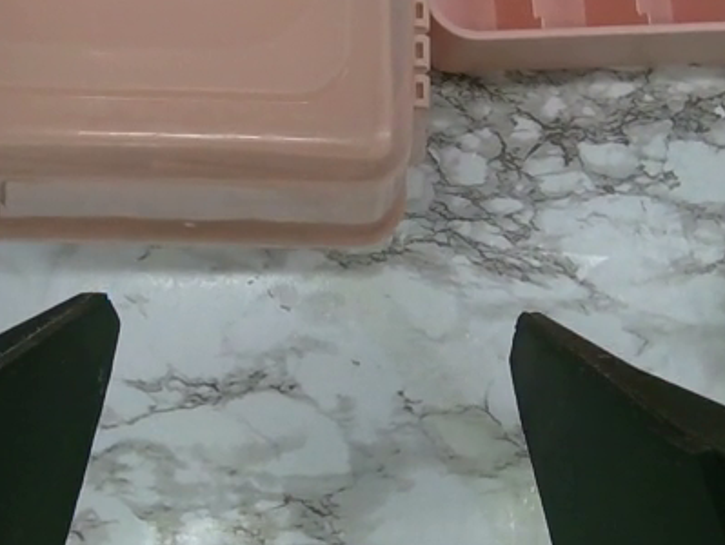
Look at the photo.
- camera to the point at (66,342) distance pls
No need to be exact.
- approx. 13 centimeters
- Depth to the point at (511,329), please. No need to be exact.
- approx. 45 centimeters
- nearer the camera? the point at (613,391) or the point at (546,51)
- the point at (613,391)
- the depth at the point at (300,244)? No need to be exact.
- approx. 33 centimeters
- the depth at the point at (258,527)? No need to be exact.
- approx. 43 centimeters
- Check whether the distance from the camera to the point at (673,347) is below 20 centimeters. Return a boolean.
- false
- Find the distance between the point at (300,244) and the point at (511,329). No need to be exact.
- approx. 18 centimeters
